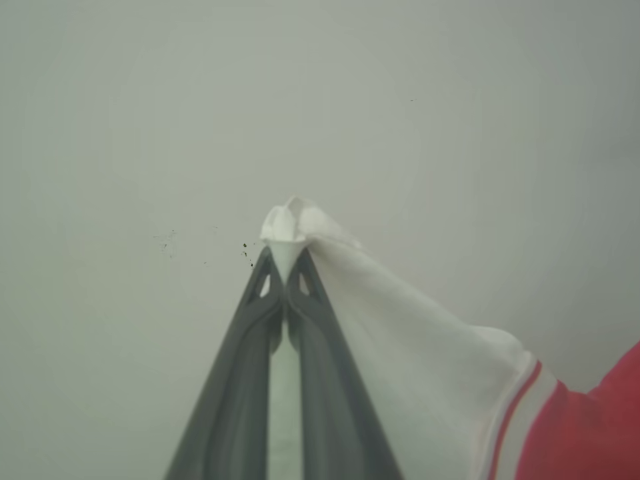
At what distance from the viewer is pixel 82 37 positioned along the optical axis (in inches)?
14.39

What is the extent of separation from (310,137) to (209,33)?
182 mm

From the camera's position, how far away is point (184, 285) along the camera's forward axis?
19.34 inches

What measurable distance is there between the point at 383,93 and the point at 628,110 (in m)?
0.32

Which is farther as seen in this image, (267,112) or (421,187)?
(421,187)

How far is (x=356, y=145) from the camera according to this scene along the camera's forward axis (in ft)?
1.46

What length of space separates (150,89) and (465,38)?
41.0cm

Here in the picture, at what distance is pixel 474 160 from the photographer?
45.5 cm

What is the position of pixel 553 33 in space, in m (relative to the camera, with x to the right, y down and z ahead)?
(0.301, -0.267, 0.415)

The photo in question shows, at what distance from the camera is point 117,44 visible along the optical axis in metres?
0.37

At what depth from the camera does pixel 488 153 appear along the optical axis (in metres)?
0.45

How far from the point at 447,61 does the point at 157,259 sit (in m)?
0.49

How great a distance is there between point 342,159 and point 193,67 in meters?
0.23

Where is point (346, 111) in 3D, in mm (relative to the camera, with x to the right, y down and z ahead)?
(35, -171, 431)

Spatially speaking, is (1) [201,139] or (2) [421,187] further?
(2) [421,187]

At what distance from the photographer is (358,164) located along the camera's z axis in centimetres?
45.5

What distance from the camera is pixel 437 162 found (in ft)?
1.50

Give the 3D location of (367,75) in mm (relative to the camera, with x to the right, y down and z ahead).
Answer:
(63, -216, 424)

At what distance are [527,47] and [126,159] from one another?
544mm

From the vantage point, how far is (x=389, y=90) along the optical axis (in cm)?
43.0
